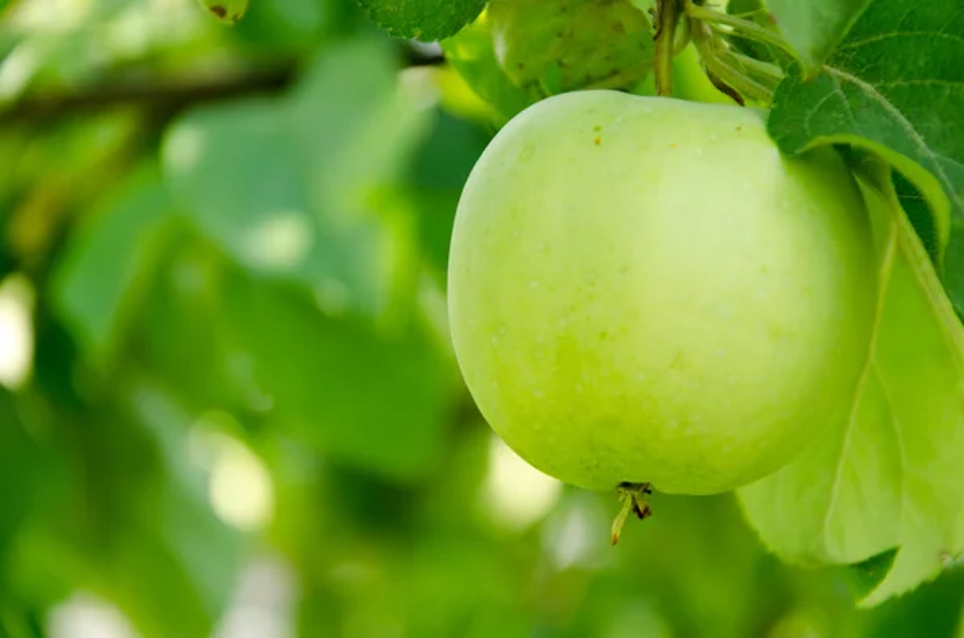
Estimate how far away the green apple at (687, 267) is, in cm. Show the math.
Opposite edges: (447, 289), (876, 289)
Actual span ~ 6.3 cm
Apparent span = 876 - 447 = 429 px
Focal length ~ 4260 px
Distance from the camera = focal length * actual span / apparent span = 4260 * 6.3 / 429 = 62.6 cm
